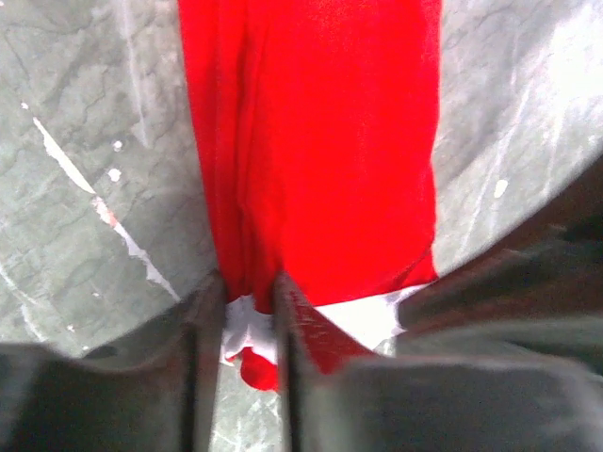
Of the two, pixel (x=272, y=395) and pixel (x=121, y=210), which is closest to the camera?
Pixel (x=121, y=210).

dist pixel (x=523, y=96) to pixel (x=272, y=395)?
Around 19.7 cm.

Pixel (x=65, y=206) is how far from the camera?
Around 11.4 cm.

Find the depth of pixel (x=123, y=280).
Around 13.0 cm.

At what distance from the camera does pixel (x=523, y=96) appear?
Around 22.1 cm.

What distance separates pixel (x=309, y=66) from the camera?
Around 12.9 cm.

